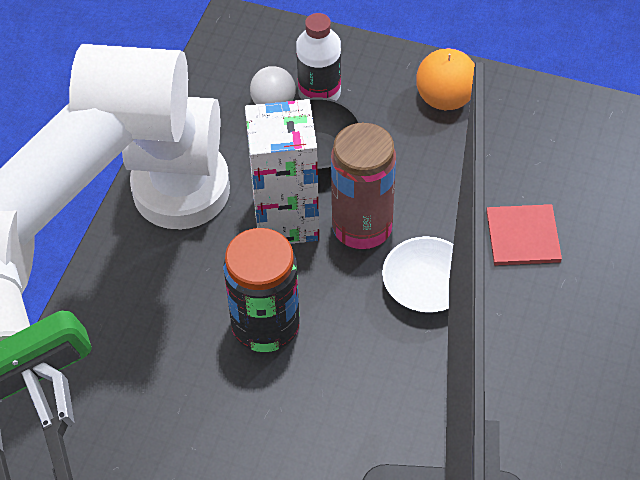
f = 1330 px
Is the bottle at x=318, y=59 less than 13 feet out from the lens? True or false?
True.

What depth would a depth sensor at the camera report for point x=420, y=449 (feet)? Round it.
5 feet.

what is distance of the tile at x=523, y=235 to the camera
Give it in feet. Round it.
5 feet.

Between point x=116, y=115 and the jar at x=363, y=185, which is further from where the shot was taken?
The jar at x=363, y=185.

Is point x=47, y=362 nearer the camera than point x=311, y=198 is? True or false?
True.

Distance of the tile at x=523, y=235 relative to the bottle at x=318, y=59 (feet)? Round it.
1 foot.

What's the 3D distance point x=108, y=174 to point x=311, y=198 (feet)? Round it.
4 feet.

